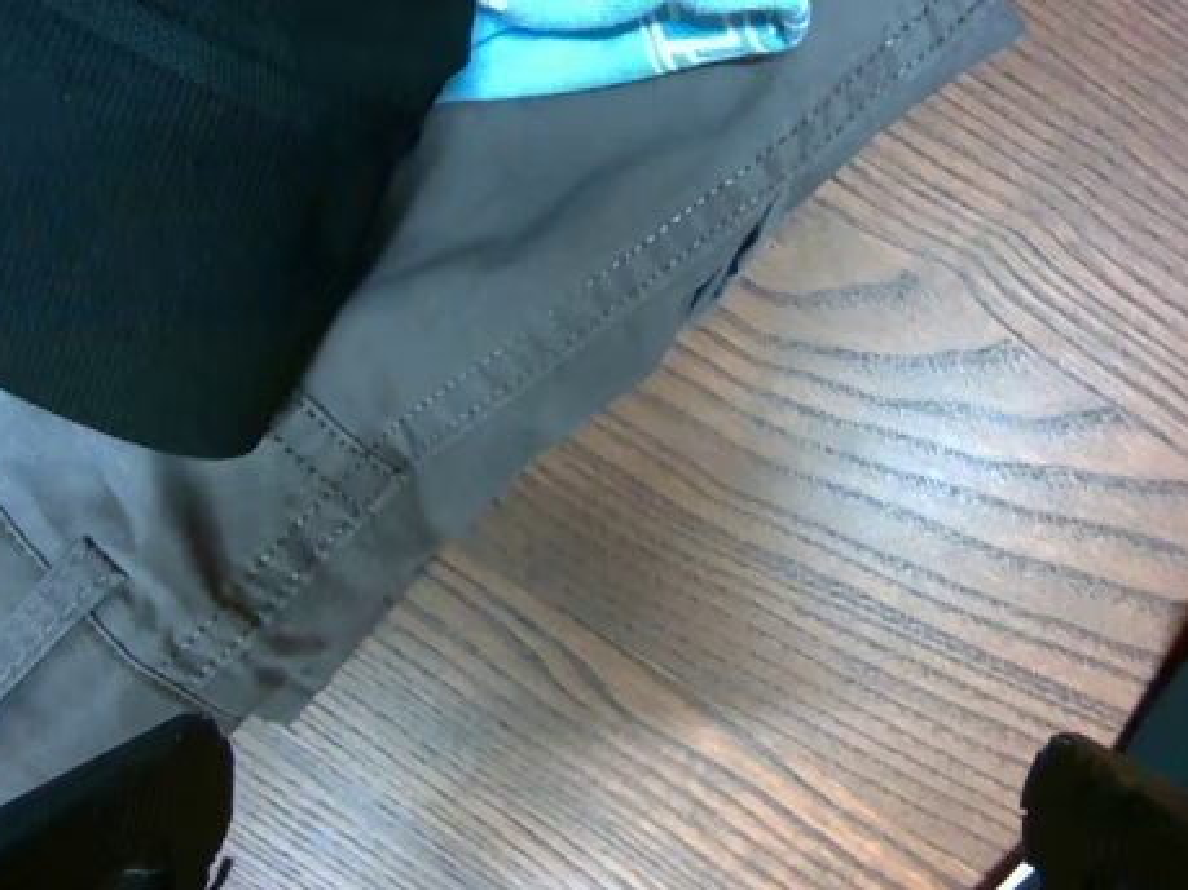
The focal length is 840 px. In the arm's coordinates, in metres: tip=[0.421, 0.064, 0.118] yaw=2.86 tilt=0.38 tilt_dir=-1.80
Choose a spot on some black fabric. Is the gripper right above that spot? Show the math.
Black fabric: at (99, 166)
Spot straight below the gripper: (641, 562)
Gap right in the picture ≈ -0.072 m
Gap up in the picture ≈ 0.072 m
Picture right, in the arm's axes = (cos(yaw), sin(yaw)) = (cos(2.86), sin(2.86)) = (-0.961, 0.278)
Picture up, in the arm's axes = (-sin(yaw), cos(yaw)) = (-0.278, -0.961)
Move = gap right × picture right + gap up × picture up = -0.072 × (-0.961, 0.278) + 0.072 × (-0.278, -0.961) = (0.049, -0.089) m
Goal = tip + move = (0.421, 0.064) + (0.049, -0.089) = (0.470, -0.025) m
Length of the move = √(0.049² + (-0.089)²) = 0.102 m
Lined up (within 0.02 m)? 0.102 ≥ 0.02, so no
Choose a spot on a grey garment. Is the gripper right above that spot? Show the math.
Grey garment: at (71, 586)
Spot straight below the gripper: (641, 562)
Gap right in the picture ≈ -0.101 m
Gap up in the picture ≈ 0.007 m (as if seen from straight overhead; perspective puts the point's pixel below the landing spot)
Picture right, in the arm's axes = (cos(yaw), sin(yaw)) = (cos(2.86), sin(2.86)) = (-0.961, 0.278)
Picture up, in the arm's axes = (-sin(yaw), cos(yaw)) = (-0.278, -0.961)
Move = gap right × picture right + gap up × picture up = -0.101 × (-0.961, 0.278) + 0.007 × (-0.278, -0.961) = (0.095, -0.035) m
Goal = tip + move = (0.421, 0.064) + (0.095, -0.035) = (0.516, 0.029) m
Length of the move = √(0.095² + (-0.035)²) = 0.101 m
Lined up (within 0.02 m)? 0.101 ≥ 0.02, so no
